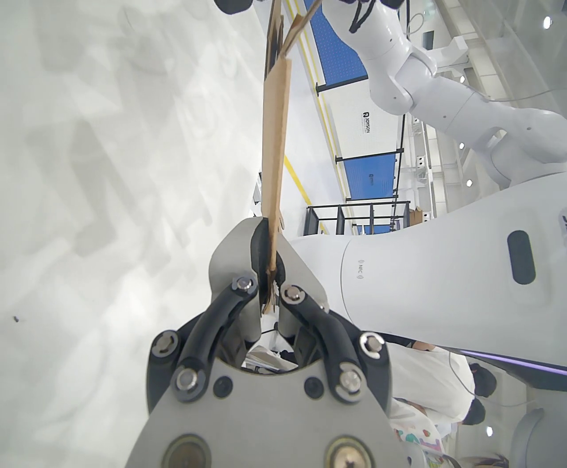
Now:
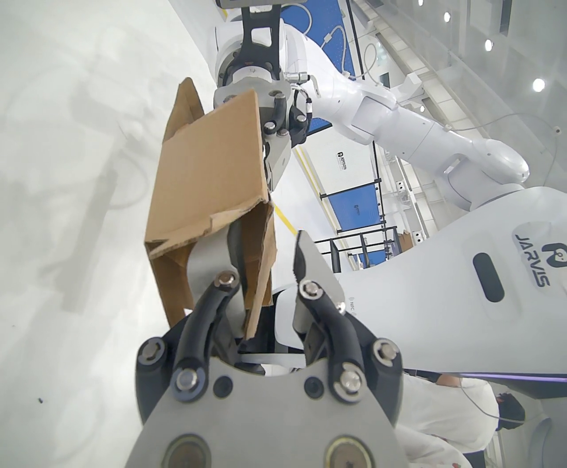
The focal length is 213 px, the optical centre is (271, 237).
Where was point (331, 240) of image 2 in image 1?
[339, 206]
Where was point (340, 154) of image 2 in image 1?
[366, 114]
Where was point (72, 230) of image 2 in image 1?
[58, 127]
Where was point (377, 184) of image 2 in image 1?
[398, 155]
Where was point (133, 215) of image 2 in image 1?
[133, 125]
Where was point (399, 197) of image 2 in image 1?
[416, 174]
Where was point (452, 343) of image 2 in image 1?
[463, 319]
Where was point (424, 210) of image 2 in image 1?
[438, 191]
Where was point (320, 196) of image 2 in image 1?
[336, 160]
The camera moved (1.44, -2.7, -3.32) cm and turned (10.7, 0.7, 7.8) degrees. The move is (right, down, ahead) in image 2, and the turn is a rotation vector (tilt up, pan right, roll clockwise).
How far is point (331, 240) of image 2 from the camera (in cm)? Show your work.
Match in image 1: (339, 206)
Lens distortion: small
Corrected for the turn = (339, 206) rotated by (-10.7, -0.7, -7.8) degrees = (333, 237)
Parallax in y = 237 - 240 = -3 px, too small to triangulate
Estimated depth ≈ 256.4 cm
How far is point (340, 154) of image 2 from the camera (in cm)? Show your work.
Match in image 1: (366, 114)
Lens distortion: small
Corrected for the turn = (366, 114) rotated by (-10.7, -0.7, -7.8) degrees = (341, 153)
Parallax in x = 341 - 340 = 1 px, too small to triangulate
Estimated depth ≈ 343.4 cm
